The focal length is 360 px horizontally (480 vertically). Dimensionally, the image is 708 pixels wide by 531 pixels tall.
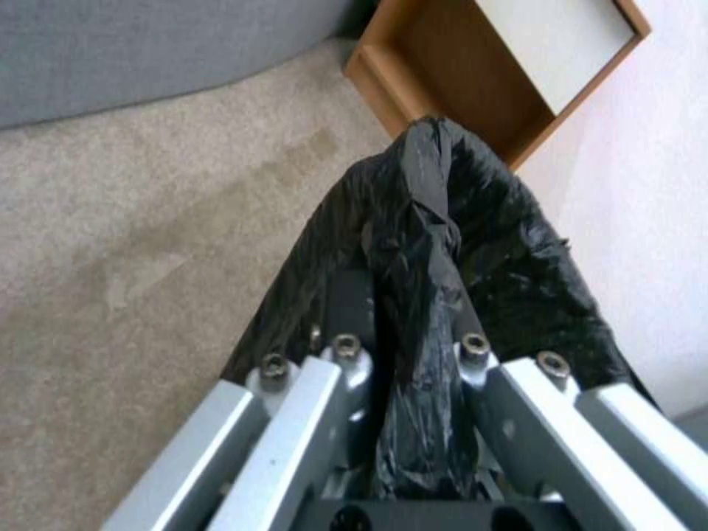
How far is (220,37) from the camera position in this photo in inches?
19.07

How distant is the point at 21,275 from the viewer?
0.978ft

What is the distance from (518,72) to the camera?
95.4 cm

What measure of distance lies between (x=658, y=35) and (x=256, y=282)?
98.8 cm

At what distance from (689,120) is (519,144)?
16.02 inches

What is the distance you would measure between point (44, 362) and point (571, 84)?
0.819m

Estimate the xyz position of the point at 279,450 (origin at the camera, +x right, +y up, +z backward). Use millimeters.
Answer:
(-14, -27, -69)

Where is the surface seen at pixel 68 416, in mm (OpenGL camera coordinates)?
(-224, -90, -279)

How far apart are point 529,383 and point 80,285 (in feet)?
1.232

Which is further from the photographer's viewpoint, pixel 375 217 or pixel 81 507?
pixel 81 507

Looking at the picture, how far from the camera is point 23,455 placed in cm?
25.5

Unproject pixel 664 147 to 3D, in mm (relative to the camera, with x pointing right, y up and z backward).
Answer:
(769, 217, -881)

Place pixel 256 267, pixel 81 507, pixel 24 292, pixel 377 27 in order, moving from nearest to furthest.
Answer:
pixel 81 507 < pixel 24 292 < pixel 256 267 < pixel 377 27

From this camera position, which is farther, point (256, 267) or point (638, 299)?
point (638, 299)

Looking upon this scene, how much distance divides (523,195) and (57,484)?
0.351m

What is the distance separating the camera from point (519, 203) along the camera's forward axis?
203 mm

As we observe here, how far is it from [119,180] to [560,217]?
1086 mm

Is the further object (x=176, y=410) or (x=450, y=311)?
(x=176, y=410)

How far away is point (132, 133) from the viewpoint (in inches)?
16.66

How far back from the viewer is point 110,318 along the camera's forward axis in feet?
1.070

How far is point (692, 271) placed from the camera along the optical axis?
0.944 m

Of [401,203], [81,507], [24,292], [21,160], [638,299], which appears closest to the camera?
[401,203]

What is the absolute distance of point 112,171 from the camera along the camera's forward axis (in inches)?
15.27
